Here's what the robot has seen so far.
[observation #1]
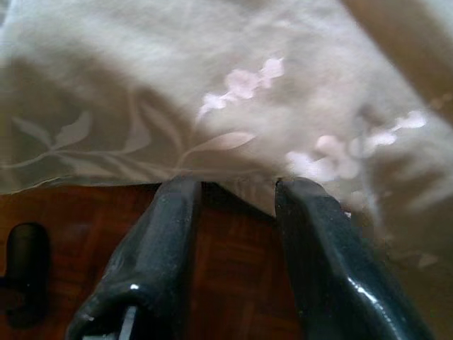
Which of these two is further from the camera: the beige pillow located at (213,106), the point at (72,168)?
Between the beige pillow located at (213,106) and the point at (72,168), the object deeper in the scene is the point at (72,168).
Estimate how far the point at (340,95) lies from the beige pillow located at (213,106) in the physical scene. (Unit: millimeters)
The vector from the beige pillow located at (213,106) to the point at (340,95) has a length of 65 millimetres.
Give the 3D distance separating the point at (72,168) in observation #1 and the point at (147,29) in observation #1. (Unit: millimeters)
distance from the point at (72,168) in observation #1 to the point at (147,29) in observation #1 is roughly 120 millimetres
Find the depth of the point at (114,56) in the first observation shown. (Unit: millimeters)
The point at (114,56) in the first observation shown appears at a camera distance of 137 millimetres.
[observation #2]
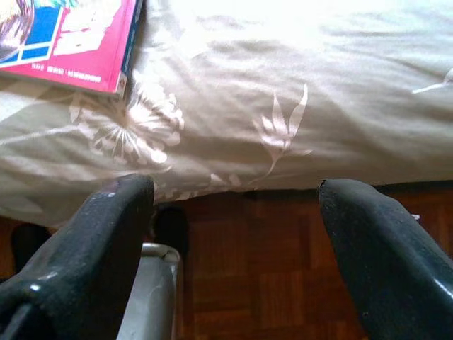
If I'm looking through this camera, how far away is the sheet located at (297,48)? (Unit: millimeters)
The range from the camera to the sheet located at (297,48) is 233 millimetres.
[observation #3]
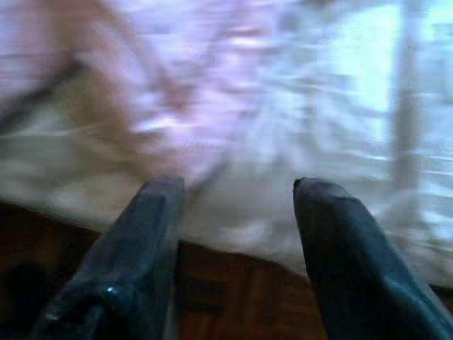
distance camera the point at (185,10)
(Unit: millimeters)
From the lens, the point at (185,10) is about 211 millimetres away.
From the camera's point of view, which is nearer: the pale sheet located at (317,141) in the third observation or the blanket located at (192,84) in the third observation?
Between the pale sheet located at (317,141) in the third observation and the blanket located at (192,84) in the third observation, the one that comes first in depth is the blanket.
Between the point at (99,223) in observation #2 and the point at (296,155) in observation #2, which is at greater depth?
Of the point at (99,223) in observation #2 and the point at (296,155) in observation #2, the more distant from the viewpoint is the point at (296,155) in observation #2.
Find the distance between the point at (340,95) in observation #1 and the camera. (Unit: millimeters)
The distance from the camera to the point at (340,95) in observation #1 comes out to 144 millimetres.
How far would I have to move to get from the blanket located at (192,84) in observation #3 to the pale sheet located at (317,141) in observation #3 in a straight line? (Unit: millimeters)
The 3D distance between the blanket located at (192,84) in observation #3 and the pale sheet located at (317,141) in observation #3 comes to 125 millimetres.
